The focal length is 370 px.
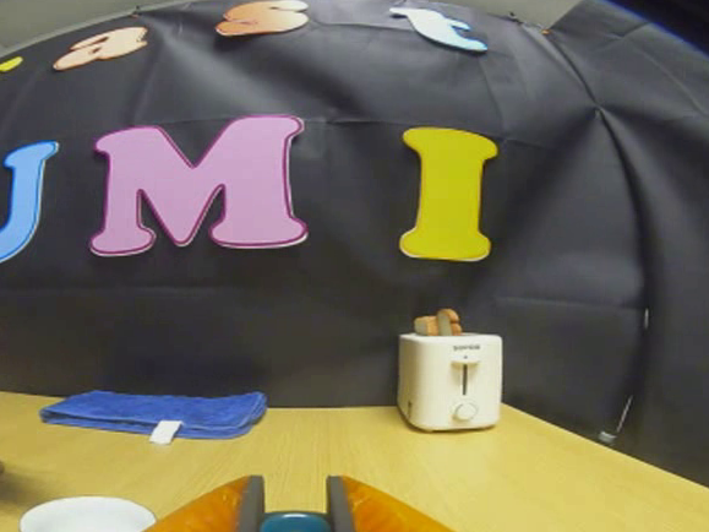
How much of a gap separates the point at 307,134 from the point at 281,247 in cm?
23.1

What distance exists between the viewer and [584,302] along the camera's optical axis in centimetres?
60.4

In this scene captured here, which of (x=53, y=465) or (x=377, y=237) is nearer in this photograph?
(x=53, y=465)

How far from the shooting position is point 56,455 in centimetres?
25.6

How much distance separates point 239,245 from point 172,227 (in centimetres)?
12.0

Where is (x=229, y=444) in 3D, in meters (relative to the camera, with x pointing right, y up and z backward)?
(-0.151, -0.244, -0.386)

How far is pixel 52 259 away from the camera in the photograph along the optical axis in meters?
0.501

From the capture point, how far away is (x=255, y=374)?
58.5 centimetres

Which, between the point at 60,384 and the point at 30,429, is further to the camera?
the point at 60,384

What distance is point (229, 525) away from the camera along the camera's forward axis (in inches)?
3.07

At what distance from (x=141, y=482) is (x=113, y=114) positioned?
677mm

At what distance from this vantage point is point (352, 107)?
601 mm

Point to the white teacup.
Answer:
[87,522]

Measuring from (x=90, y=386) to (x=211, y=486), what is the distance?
452 mm

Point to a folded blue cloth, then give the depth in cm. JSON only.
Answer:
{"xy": [154, 413], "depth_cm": 44.2}

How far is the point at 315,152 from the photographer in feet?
1.948

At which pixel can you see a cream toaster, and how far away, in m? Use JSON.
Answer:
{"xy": [451, 378], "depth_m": 0.439}

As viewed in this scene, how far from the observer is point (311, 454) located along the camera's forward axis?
36.4 cm

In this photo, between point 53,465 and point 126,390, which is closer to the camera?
point 53,465

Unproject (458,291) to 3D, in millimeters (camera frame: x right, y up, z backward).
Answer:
(186, -42, -642)
